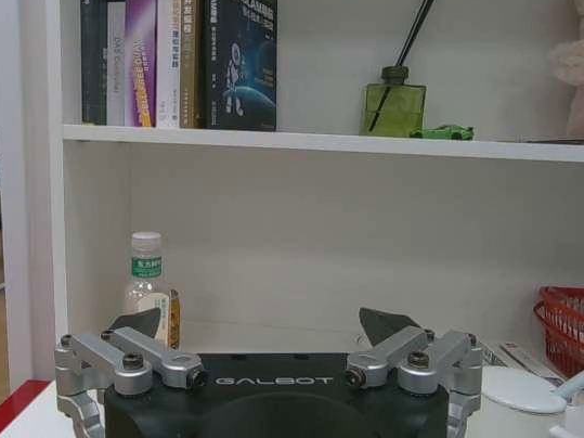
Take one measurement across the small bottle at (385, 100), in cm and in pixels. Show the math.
Actual size ≈ 8.9 cm
Edge pixels: (365, 98), (424, 104)
Size in pixels = √((424 − 365)² + (104 − 98)²) = 59 px
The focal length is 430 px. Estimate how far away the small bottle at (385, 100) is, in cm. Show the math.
Depth = focal length × actual size ÷ size in pixels = 430 × 8.9 ÷ 59 = 64.9 cm
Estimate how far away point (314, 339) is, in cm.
74.3
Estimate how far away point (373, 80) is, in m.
0.70
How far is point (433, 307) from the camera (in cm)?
75.2
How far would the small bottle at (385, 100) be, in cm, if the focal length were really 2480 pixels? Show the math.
Depth = focal length × actual size ÷ size in pixels = 2480 × 8.9 ÷ 59 = 374.1 cm
